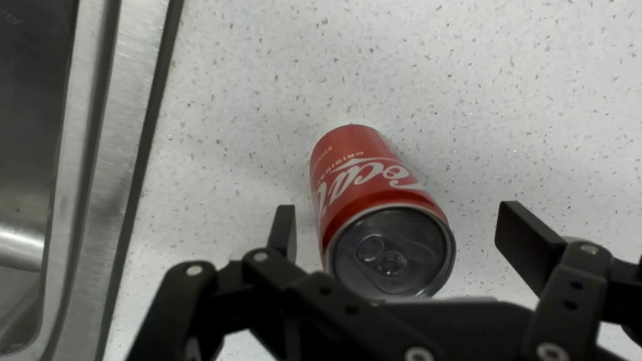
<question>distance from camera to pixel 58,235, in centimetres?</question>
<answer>Pixel 58,235 sits about 23.5 centimetres away.</answer>
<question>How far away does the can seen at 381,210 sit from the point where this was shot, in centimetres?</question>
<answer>The camera is 14.8 centimetres from the can seen at 381,210.</answer>
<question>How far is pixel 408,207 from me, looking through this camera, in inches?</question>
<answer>Estimated at 5.8 inches.</answer>
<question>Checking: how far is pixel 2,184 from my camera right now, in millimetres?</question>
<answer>Looks like 362 millimetres.</answer>
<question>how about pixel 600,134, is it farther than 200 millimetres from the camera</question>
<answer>Yes.</answer>
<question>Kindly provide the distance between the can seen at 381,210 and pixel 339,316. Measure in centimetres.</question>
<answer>Looks like 6.9 centimetres.</answer>
